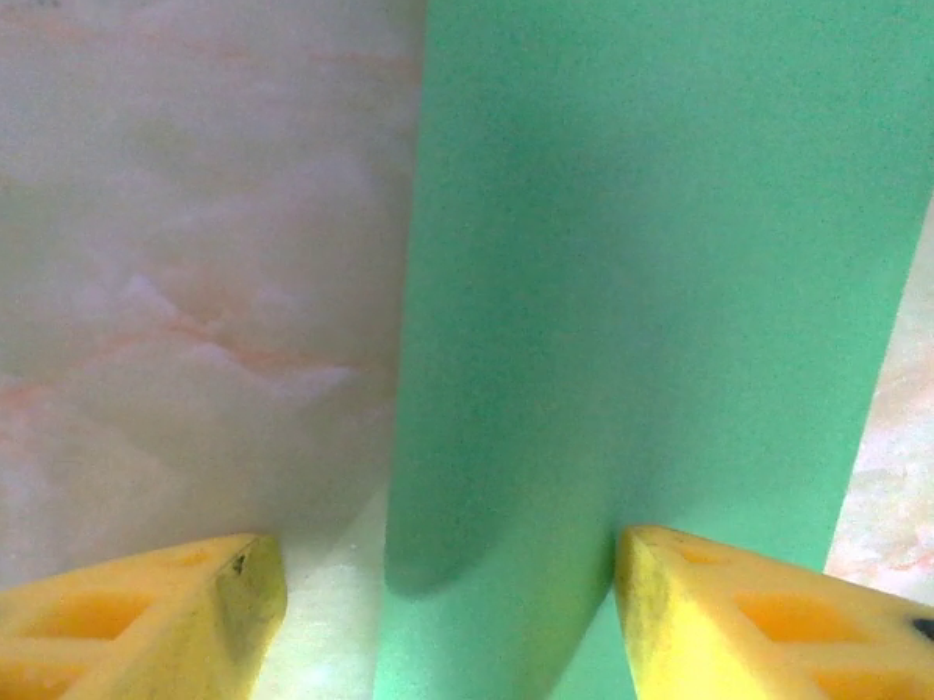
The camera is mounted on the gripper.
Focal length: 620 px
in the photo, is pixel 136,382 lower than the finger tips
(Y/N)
N
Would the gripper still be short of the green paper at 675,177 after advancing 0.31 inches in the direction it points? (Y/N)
Y
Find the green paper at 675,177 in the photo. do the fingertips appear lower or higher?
lower
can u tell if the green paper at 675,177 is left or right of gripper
right
